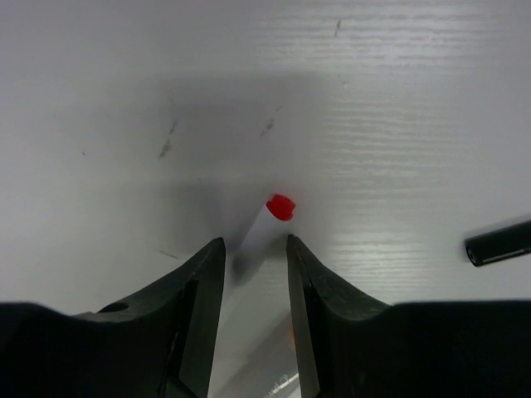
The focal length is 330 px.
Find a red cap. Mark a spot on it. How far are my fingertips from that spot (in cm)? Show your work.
Where the fingertips would meet: at (255, 243), depth ≈ 14.9 cm
Red cap: at (280, 206), depth ≈ 14.6 cm
Forward = object depth - fingertip depth = 14.6 - 14.9 = -0.3 cm
Right of the fingertips ≈ 1.1 cm
Down from the fingertips ≈ -1.7 cm
Total distance = √(forward² + right² + down²) = √((-0.3)² + 1.1² + (-1.7)²) = 2.0 cm
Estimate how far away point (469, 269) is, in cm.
15.2
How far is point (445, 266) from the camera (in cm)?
15.2
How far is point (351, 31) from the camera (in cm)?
12.3
